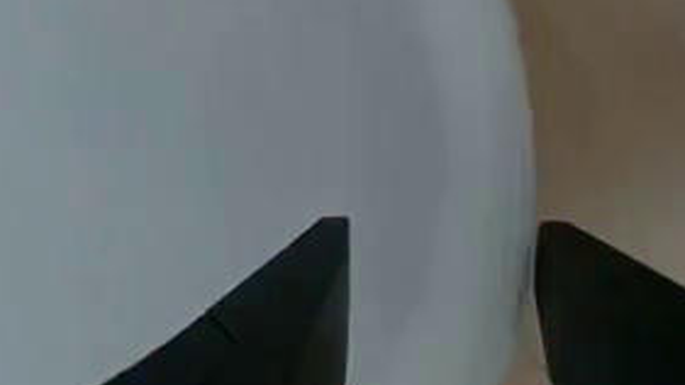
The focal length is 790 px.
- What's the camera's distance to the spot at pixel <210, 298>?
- About 128 mm.
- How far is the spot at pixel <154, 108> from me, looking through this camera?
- I'd say 119 mm.
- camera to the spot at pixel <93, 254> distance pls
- Approximately 130 mm.
